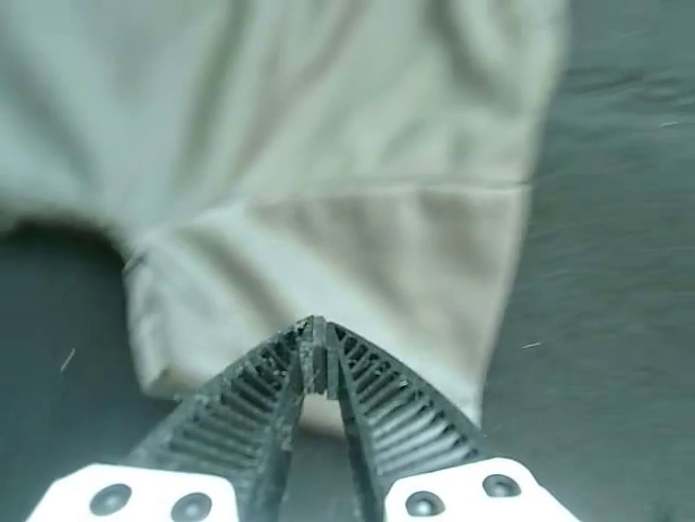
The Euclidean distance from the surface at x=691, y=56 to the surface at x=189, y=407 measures 24.1 centimetres.
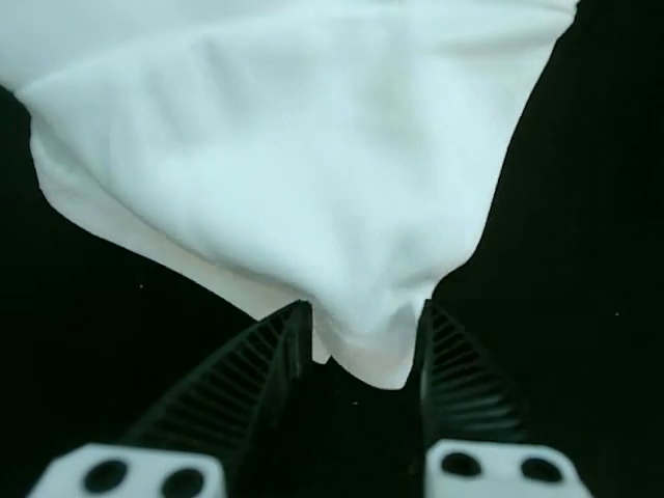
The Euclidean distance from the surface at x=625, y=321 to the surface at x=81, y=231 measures 19.4 centimetres.
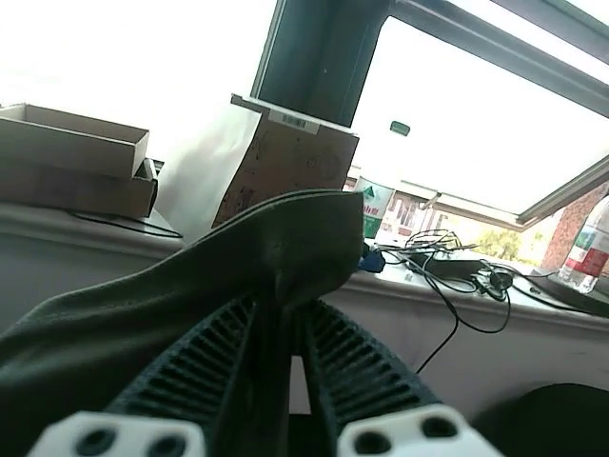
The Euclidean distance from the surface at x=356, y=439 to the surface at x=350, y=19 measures 76.6 centimetres.
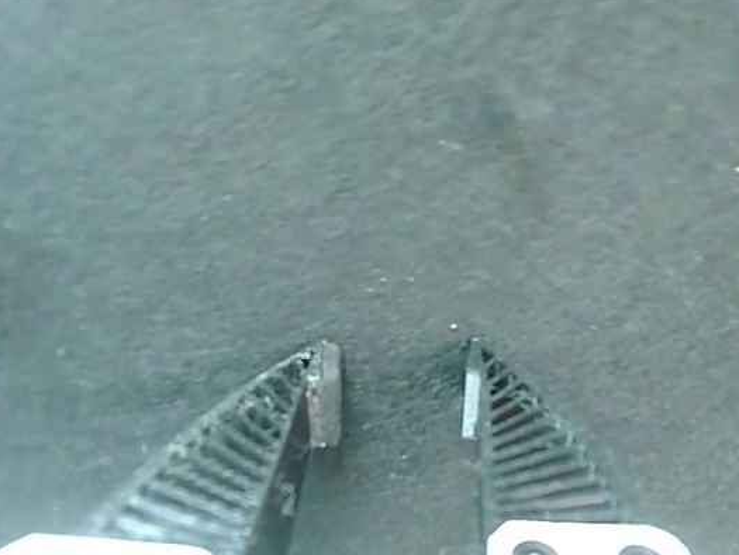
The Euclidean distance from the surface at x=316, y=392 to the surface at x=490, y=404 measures 3.2 centimetres.
